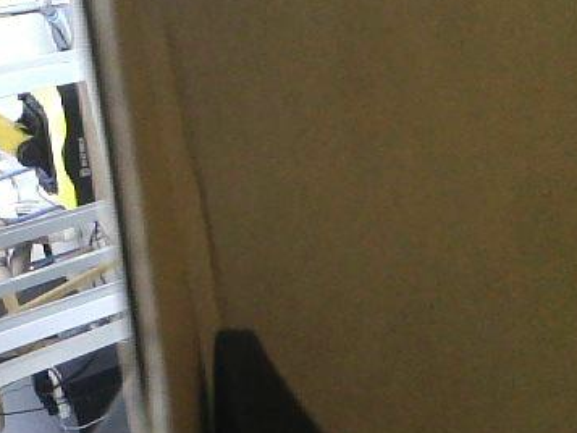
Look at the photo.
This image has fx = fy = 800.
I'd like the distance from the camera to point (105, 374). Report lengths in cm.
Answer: About 261.7cm
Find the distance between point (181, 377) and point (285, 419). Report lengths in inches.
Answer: About 0.6in
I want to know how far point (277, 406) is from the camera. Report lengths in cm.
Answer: About 9.4cm
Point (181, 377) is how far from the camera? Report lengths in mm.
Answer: About 100mm
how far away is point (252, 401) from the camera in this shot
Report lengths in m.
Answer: About 0.095m
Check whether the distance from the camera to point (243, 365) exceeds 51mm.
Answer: Yep
